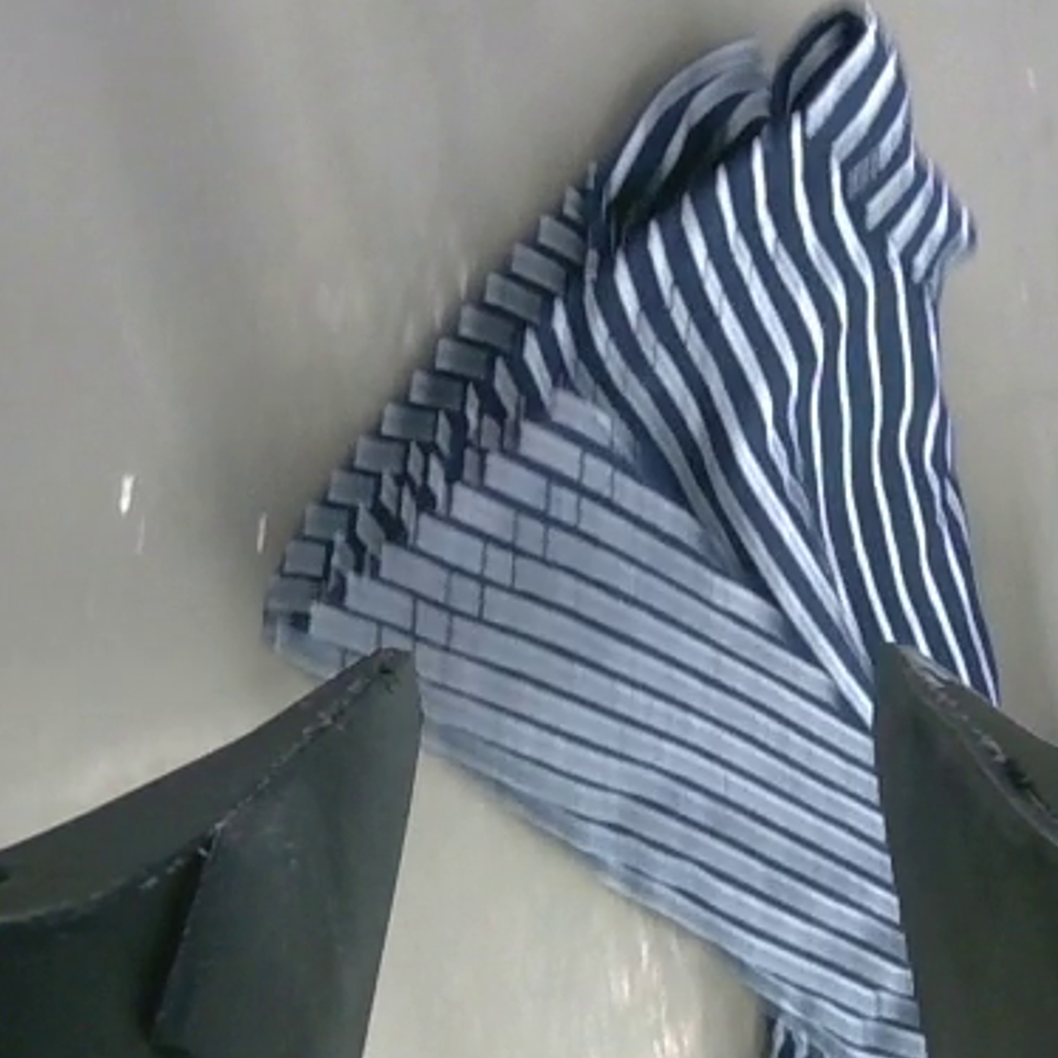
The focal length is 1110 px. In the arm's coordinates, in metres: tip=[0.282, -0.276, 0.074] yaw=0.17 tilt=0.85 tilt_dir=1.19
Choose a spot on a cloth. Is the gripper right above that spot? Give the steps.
Cloth: pixel (654, 502)
Spot straight below the gripper: (512, 608)
Error right in the image ≈ 0.023 m
Error up in the image ≈ 0.017 m
Image right, in the arm's axes = (cos(yaw), sin(yaw)) = (cos(0.17), sin(0.17)) = (0.986, 0.169)
Image up, in the arm's axes = (-sin(yaw), cos(yaw)) = (-0.169, 0.986)
Move = error right × image right + error up × image up = 0.023 × (0.986, 0.169) + 0.017 × (-0.169, 0.986) = (0.020, 0.021) m
Goal = tip + move = (0.282, -0.276) + (0.020, 0.021) = (0.302, -0.255) m
Length of the move = √(0.020² + 0.021²) = 0.029 m
Lined up (within 0.02 m)? 0.029 ≥ 0.02, so no
